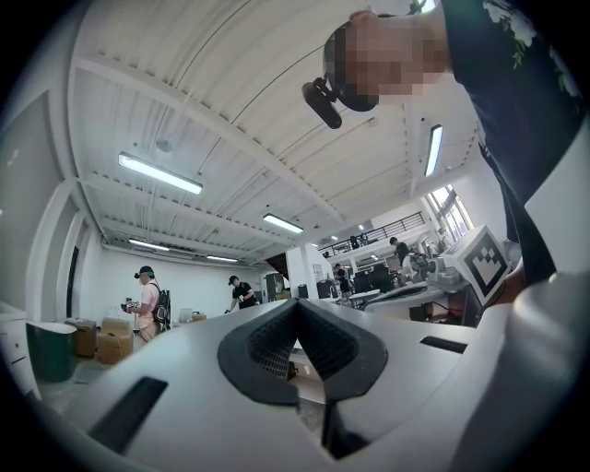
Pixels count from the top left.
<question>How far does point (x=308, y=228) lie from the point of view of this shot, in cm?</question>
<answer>454.7 cm.</answer>
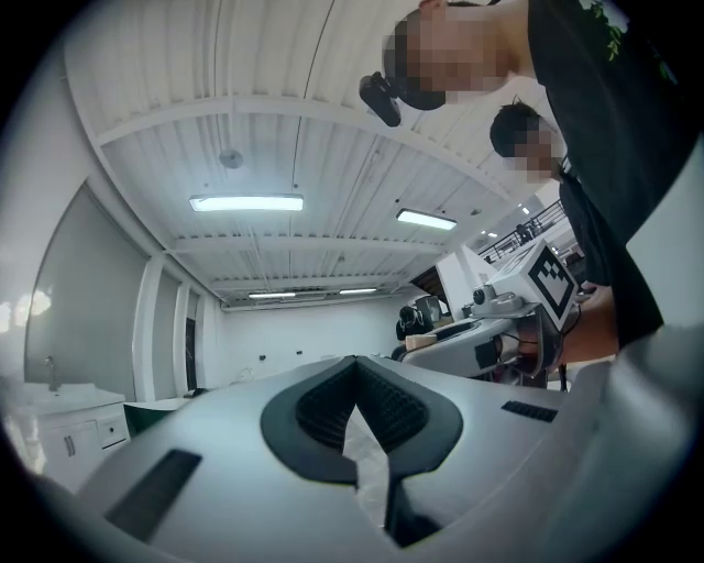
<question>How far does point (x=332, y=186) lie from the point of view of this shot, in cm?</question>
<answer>198.7 cm.</answer>
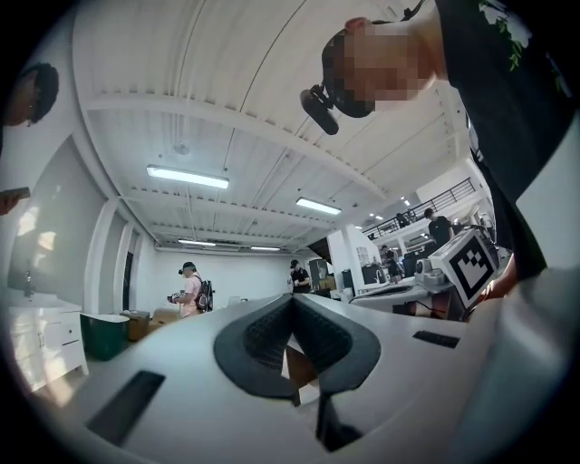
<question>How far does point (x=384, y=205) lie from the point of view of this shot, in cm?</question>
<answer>337.6 cm.</answer>
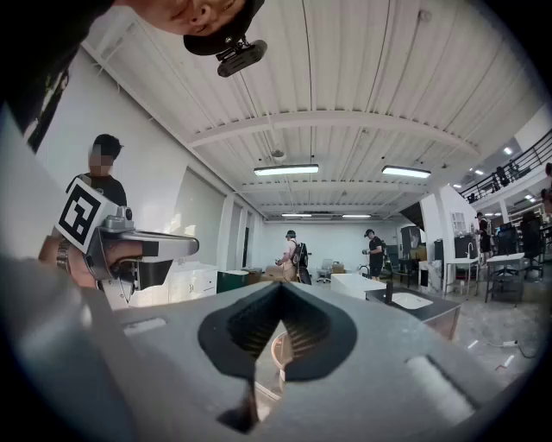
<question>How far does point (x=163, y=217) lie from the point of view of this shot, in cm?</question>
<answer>175.9 cm.</answer>
